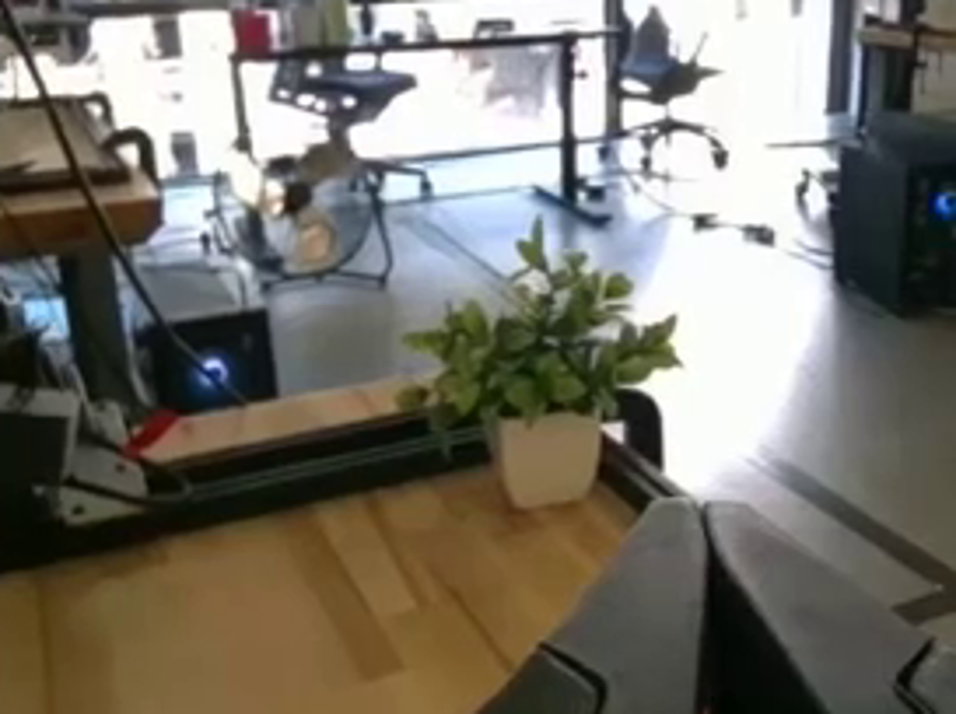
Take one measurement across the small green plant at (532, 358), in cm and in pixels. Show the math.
Real span ≈ 14.2 cm
Edge pixels: (459, 422), (625, 278)
Span in pixels = sqrt((625 - 459)^2 + (422 - 278)^2) = 220 px
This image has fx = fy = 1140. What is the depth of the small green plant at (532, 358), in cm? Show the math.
Distance = focal length * real span / span in pixels = 1140 * 14.2 / 220 = 73.6 cm
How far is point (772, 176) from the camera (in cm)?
518.2
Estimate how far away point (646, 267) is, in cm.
426.4
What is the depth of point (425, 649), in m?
0.600
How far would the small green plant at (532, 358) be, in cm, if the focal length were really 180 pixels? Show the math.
Distance = focal length * real span / span in pixels = 180 * 14.2 / 220 = 11.6 cm
